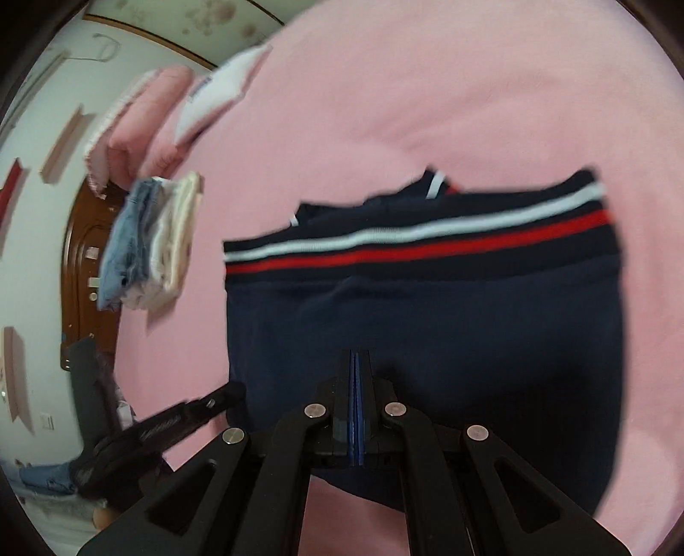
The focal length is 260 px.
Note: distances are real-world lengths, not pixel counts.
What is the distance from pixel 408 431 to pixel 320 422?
27mm

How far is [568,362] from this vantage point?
9.8cm

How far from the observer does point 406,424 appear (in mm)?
72

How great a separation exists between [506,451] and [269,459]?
6.6 cm

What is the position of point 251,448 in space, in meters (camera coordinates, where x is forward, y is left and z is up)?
(0.066, 0.029, -0.047)

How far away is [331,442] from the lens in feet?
0.232

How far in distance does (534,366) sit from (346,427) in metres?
0.105

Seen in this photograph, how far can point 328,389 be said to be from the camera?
0.317ft

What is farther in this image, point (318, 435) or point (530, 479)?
point (318, 435)

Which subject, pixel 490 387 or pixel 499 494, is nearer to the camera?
pixel 499 494

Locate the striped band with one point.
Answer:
[428, 240]

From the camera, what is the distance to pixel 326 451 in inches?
2.65

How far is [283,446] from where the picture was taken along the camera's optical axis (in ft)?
0.205

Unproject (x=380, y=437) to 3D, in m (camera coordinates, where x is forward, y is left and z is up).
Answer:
(0.072, -0.010, -0.045)

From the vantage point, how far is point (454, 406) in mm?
127

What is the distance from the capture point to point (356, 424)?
7.8cm

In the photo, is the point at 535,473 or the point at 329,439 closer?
the point at 535,473
